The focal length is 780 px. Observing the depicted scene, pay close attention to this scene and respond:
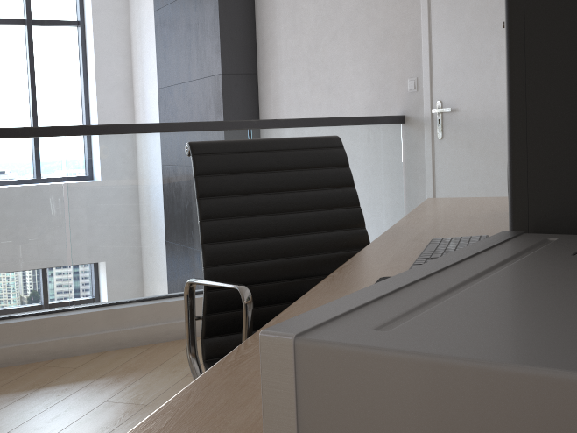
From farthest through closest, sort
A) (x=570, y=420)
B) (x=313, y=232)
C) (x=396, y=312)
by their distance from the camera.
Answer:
1. (x=313, y=232)
2. (x=396, y=312)
3. (x=570, y=420)

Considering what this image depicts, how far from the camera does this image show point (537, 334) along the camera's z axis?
252 mm

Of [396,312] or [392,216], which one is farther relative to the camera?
[392,216]

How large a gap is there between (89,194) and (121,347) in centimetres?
77

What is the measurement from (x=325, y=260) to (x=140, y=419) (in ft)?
3.82

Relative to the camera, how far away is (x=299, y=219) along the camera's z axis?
2037 mm

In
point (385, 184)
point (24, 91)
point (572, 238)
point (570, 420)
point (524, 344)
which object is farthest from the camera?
point (24, 91)

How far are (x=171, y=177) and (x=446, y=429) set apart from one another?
379cm

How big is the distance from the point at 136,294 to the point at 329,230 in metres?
2.06

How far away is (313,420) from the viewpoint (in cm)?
25

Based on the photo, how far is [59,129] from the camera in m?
3.63

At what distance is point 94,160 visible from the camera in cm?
375

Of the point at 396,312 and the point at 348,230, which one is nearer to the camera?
the point at 396,312

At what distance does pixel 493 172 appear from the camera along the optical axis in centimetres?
403

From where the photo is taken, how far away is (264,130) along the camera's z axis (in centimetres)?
420

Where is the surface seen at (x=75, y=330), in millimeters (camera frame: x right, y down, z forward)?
(-1018, 543, 3673)

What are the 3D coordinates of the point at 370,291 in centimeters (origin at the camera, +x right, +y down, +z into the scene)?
(3, 3, 32)

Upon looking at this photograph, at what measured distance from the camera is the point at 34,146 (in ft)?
11.8

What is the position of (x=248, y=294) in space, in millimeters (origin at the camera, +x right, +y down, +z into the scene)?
(-84, 160, 1613)

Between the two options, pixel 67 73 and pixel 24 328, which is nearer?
pixel 24 328

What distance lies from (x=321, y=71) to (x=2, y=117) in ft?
16.1

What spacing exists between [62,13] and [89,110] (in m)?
1.19

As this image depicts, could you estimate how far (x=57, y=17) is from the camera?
8.99 m
